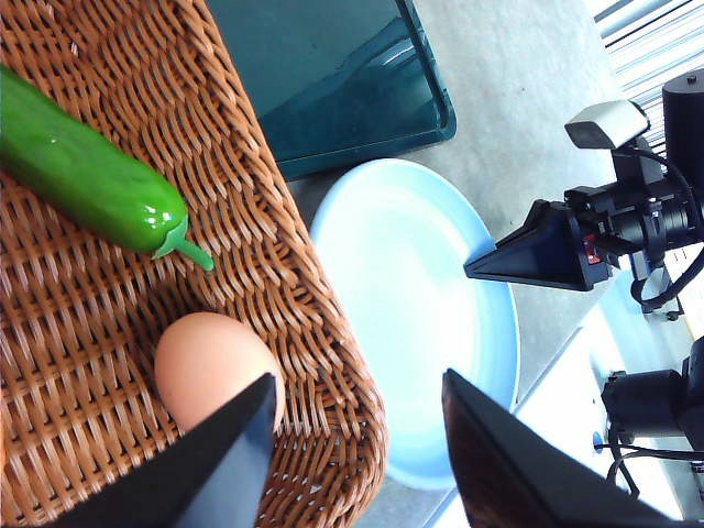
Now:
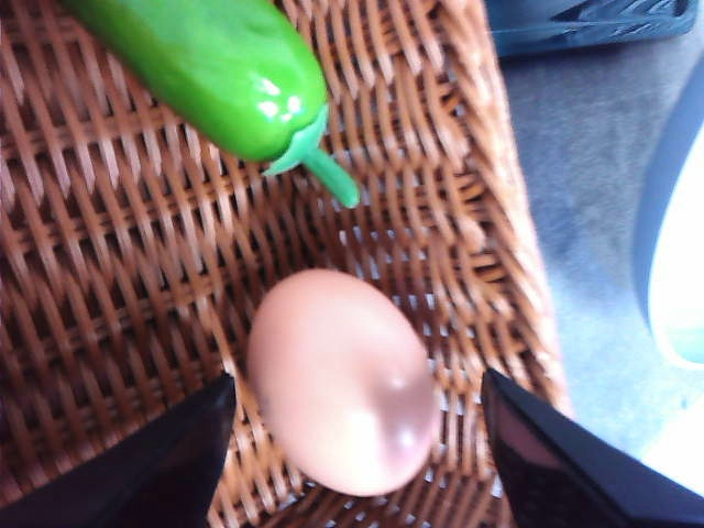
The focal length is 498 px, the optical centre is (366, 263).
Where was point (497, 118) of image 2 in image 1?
[290, 209]
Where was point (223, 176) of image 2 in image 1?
[126, 268]
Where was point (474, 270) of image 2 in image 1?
[295, 298]
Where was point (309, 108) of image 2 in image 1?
[176, 217]
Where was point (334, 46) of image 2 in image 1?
[189, 181]
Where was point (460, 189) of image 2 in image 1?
[277, 252]
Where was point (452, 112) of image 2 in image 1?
[264, 209]
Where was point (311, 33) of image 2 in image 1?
[174, 175]
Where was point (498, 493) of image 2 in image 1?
[339, 442]
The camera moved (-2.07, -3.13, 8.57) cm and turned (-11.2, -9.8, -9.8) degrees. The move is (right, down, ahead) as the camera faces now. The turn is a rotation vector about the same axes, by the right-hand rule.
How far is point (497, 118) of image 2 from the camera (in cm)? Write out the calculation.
In image 1: (290, 209)
Lens distortion: small
With the camera's turn undone = (290, 209) rotated by (11.2, 9.8, 9.8) degrees = (393, 103)
Disparity in x = 393 - 497 = -104 px
Pixels from centre = 393 - 366 = 27 px
Depth = (focal length * move right - pixels from centre * move ahead) / disparity = (498 * (-2.07) - 27 * 8.57) / (-104) = (-1030.86 - 231.39) / (-104) = -1262.25 / (-104) = 12.1 cm
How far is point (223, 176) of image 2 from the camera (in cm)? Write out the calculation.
In image 1: (126, 268)
Lens distortion: small
With the camera's turn undone = (126, 268) rotated by (11.2, 9.8, 9.8) degrees = (230, 140)
Disparity in y = 140 - 176 = -36 px
Pixels from centre = 140 - 263 = -123 px
Depth = (focal length * move down - pixels from centre * move ahead) / disparity = (498 * (-3.13) - (-123) * 8.57) / (-36) = (-1558.74 - (-1054.11)) / (-36) = -504.63 / (-36) = 14.0 cm
